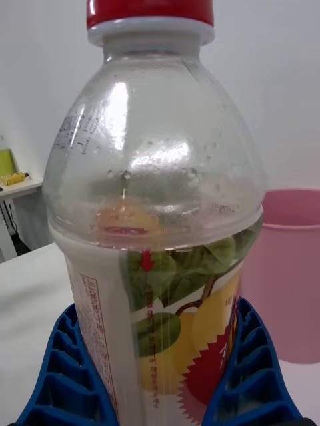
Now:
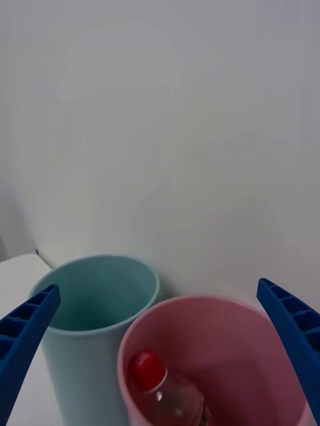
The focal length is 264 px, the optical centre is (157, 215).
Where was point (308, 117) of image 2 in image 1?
out of view
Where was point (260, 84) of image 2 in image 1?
[308, 31]
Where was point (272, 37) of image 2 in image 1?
out of view
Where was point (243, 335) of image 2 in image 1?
[307, 210]
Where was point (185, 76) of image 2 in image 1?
[252, 38]
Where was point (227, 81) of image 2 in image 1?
[284, 34]
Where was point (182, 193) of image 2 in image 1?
[252, 122]
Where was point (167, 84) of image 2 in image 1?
[238, 47]
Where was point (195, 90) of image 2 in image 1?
[260, 46]
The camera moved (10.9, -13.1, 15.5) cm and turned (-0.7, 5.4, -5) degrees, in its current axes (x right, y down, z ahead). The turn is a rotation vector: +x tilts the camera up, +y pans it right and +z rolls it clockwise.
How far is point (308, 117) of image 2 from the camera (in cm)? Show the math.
Match in image 1: out of view, so can't triangulate
Estimated depth: about 20.4 cm
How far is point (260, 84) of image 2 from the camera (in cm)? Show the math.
Match in image 1: (308, 31)
Lens distortion: too large to triangulate
Estimated depth: about 22.4 cm
